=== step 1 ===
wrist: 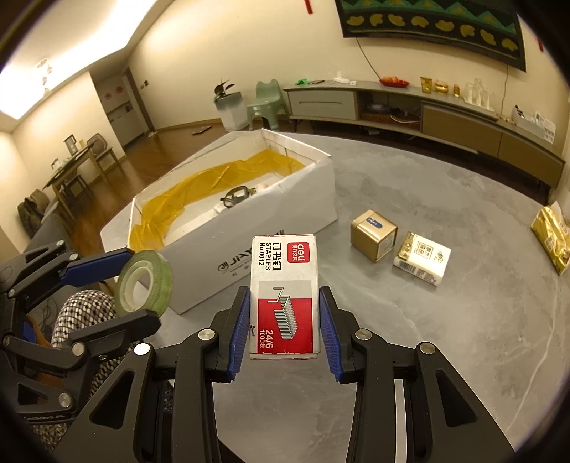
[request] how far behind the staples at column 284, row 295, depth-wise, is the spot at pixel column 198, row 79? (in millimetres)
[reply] 2327 millimetres.
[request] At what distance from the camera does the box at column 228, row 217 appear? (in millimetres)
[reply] 250 millimetres.
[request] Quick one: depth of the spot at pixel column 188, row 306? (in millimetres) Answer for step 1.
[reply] 300 millimetres.
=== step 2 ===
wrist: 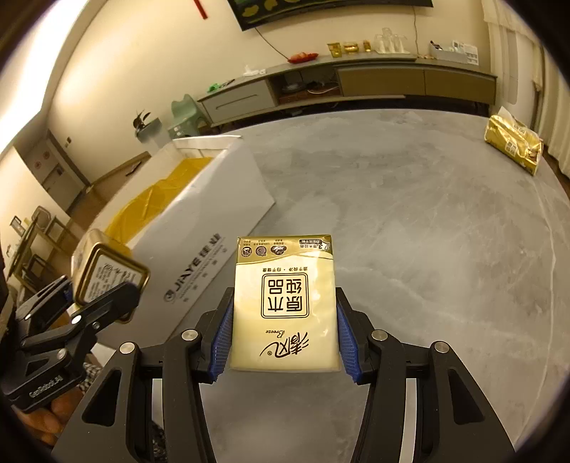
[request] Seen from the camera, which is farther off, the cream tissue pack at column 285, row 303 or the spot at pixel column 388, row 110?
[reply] The spot at pixel column 388, row 110.
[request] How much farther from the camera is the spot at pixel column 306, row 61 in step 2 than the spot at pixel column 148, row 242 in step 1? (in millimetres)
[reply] 866 millimetres.
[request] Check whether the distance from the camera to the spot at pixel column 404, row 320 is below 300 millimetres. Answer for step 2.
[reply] Yes.
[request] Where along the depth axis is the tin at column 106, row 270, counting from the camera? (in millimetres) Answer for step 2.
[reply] 102 millimetres.
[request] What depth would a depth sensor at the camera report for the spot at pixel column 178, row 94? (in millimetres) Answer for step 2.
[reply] 1757 millimetres.
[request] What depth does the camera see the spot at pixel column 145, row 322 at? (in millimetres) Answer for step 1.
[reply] 89 millimetres.
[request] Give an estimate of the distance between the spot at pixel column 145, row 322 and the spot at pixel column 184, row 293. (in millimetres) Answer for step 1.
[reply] 209 millimetres.
